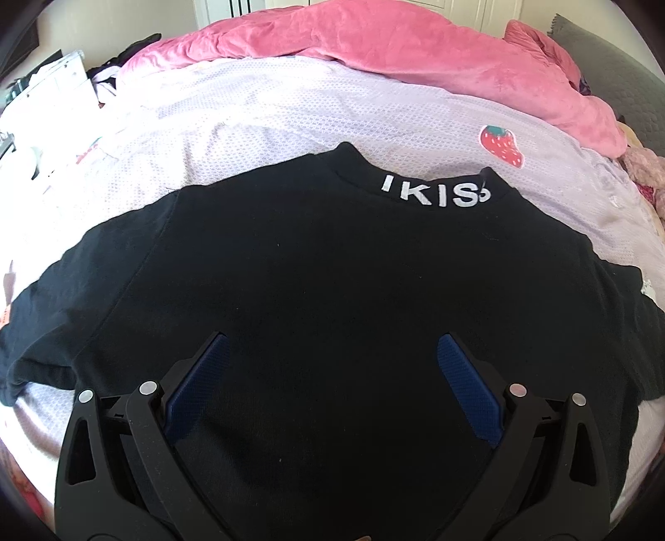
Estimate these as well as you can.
farther item, the spot at [319, 396] vs the spot at [179, 384]: spot at [319, 396]
farther object (the spot at [463, 194] | the spot at [337, 300]): spot at [463, 194]
distant one of the spot at [293, 155], the spot at [267, 375]: spot at [293, 155]
the spot at [234, 316] z-depth (cm): 12.2
true distance the spot at [337, 300] to the spot at [463, 194] (cm): 12.5
